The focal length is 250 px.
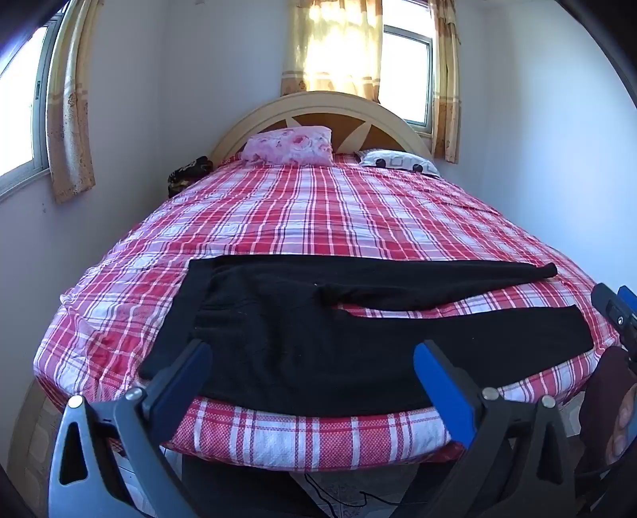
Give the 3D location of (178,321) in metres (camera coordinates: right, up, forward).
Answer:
(-0.186, -0.068, 0.304)

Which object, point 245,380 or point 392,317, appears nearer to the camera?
point 245,380

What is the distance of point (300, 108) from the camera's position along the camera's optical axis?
1526 millimetres

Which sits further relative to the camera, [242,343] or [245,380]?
[242,343]

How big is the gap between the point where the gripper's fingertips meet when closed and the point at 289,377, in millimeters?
150

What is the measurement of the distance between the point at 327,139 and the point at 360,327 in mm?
1325

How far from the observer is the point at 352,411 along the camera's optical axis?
0.227 m

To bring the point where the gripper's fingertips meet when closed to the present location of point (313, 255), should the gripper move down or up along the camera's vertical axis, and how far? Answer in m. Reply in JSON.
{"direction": "up", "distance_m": 0.070}

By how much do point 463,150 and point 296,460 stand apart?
8.011 ft

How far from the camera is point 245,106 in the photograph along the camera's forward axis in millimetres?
1530

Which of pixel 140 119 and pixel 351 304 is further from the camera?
pixel 140 119

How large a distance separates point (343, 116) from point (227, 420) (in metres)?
1.933

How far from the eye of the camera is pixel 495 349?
265mm

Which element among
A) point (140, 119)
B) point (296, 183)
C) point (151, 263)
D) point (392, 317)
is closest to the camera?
point (392, 317)

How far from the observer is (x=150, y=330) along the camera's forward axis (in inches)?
11.47

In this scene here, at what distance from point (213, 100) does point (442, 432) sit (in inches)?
86.66

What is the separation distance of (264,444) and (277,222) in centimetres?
50.5

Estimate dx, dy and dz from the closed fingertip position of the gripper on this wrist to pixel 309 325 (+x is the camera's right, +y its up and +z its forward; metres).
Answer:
(-0.002, -0.032, 0.179)

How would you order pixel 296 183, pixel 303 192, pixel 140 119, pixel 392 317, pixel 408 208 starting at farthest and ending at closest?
pixel 140 119
pixel 296 183
pixel 303 192
pixel 408 208
pixel 392 317

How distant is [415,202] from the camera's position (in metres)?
0.848

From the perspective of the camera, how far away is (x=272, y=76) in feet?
4.620

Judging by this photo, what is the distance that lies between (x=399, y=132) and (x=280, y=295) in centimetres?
187.2

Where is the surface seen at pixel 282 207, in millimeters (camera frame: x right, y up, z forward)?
(-85, 194, 695)

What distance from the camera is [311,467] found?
18.9 centimetres

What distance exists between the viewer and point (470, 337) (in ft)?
0.950

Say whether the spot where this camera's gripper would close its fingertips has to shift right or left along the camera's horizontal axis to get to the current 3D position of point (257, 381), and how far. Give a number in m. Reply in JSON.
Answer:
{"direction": "left", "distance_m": 0.059}

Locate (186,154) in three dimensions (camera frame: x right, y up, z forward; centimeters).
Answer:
(-104.9, 99.9, 167.8)
